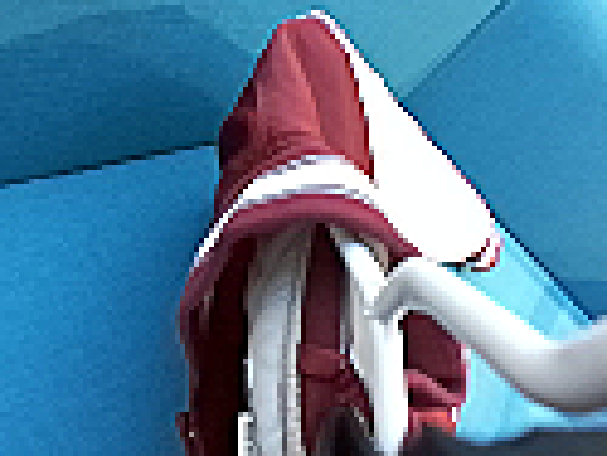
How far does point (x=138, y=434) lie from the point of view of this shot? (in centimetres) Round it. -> That's 34 centimetres.
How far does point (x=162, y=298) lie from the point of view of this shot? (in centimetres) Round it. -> That's 40 centimetres.
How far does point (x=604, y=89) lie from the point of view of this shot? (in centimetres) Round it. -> That's 71 centimetres.
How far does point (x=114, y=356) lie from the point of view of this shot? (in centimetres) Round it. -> That's 36 centimetres.
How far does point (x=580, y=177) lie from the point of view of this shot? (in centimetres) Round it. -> That's 80 centimetres.
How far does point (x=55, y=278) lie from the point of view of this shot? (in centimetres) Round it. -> That's 35 centimetres.
